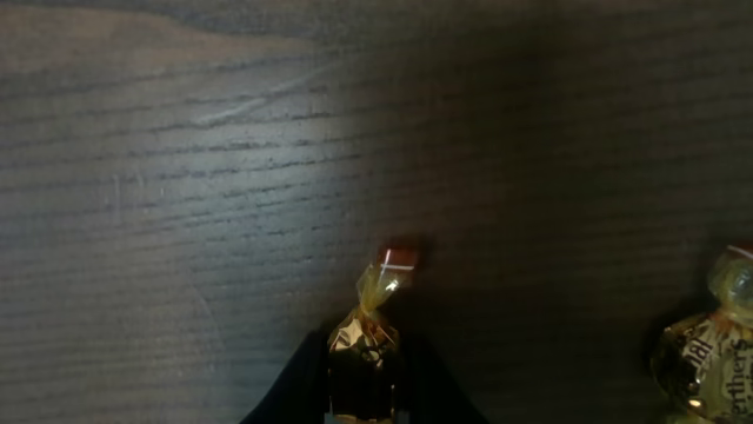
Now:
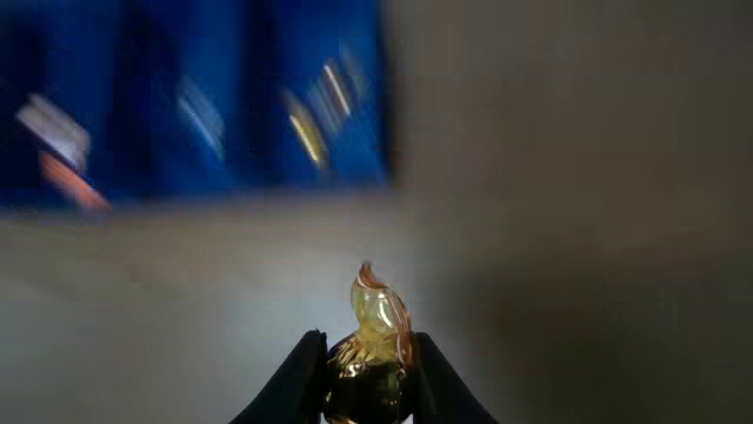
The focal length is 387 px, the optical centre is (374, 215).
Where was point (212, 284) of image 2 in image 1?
out of view
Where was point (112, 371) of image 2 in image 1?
out of view
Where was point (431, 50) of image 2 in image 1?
out of view
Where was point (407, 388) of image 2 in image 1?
on the gripper
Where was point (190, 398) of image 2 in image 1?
out of view
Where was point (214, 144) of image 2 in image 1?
out of view
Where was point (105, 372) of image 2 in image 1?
out of view
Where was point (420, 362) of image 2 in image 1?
on the gripper
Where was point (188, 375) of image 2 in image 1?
out of view
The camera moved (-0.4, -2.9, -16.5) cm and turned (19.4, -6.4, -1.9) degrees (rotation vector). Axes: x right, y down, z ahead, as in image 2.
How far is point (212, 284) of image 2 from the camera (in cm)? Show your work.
Match in image 1: out of view, so can't triangulate
Depth by eye ≈ 27.1 cm
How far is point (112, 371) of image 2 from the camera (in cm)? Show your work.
Match in image 1: out of view, so can't triangulate
Depth by eye ≈ 27.0 cm
